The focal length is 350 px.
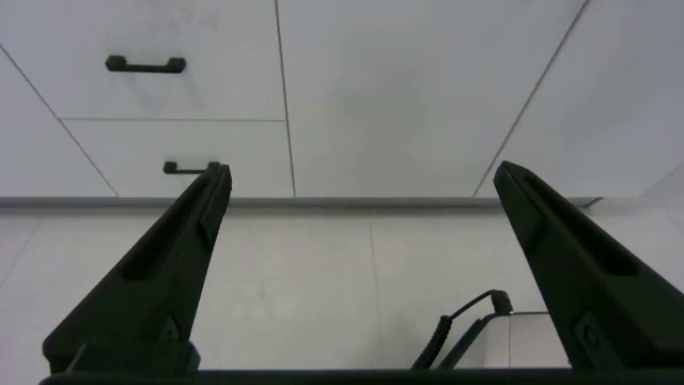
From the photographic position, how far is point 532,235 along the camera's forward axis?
0.353 feet

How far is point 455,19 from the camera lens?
44.1cm

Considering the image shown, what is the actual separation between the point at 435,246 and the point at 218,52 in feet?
1.858

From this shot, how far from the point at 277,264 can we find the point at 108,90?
43.0cm

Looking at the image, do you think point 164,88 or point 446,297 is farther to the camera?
point 446,297

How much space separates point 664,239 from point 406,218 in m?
0.603

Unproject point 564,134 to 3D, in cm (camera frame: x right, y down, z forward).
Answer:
(37.7, -11.0, 58.5)

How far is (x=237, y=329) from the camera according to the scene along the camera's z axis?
64.1cm

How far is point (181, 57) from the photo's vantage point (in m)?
0.477

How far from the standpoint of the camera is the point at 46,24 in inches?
17.55

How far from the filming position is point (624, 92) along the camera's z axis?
52.7cm

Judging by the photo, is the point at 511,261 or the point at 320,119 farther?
the point at 511,261

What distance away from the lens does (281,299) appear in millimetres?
680

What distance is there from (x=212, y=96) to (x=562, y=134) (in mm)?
577

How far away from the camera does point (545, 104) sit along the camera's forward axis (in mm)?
539

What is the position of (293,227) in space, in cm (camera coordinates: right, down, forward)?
(-11.2, 6.5, 78.9)

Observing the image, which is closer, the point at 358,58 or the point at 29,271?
the point at 358,58

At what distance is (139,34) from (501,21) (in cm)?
47.5

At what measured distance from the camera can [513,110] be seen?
54.7 centimetres

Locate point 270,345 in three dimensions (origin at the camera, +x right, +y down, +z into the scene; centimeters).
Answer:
(-13.0, 26.6, 62.5)

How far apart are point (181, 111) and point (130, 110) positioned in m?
0.079
